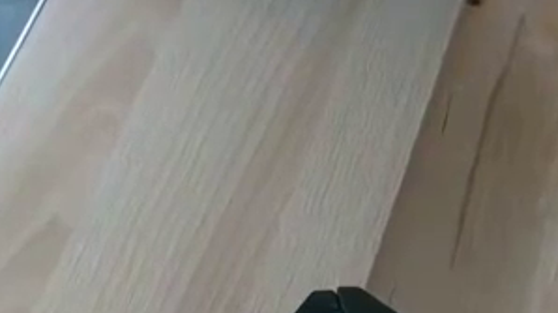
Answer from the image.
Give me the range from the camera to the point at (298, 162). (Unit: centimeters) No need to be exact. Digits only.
25
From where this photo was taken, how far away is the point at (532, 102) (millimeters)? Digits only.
291
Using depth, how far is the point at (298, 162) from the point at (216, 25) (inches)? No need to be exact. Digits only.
3
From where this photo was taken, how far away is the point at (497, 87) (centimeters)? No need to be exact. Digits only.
30
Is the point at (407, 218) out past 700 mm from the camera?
No
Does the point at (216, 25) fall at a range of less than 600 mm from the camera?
Yes
